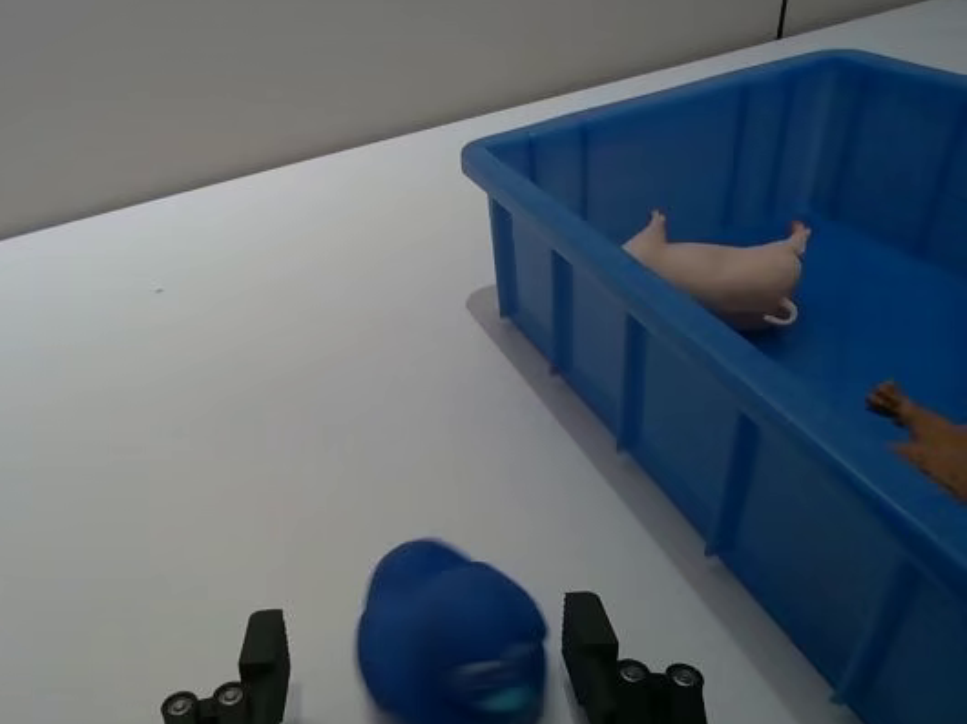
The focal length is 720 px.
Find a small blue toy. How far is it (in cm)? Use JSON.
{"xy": [449, 631], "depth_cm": 15.6}
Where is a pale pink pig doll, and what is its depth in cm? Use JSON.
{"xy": [745, 285], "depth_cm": 24.3}
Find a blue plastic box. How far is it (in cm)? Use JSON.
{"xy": [860, 509], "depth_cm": 12.5}
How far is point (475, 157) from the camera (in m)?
0.256
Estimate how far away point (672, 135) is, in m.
0.288
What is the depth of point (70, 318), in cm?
36.0
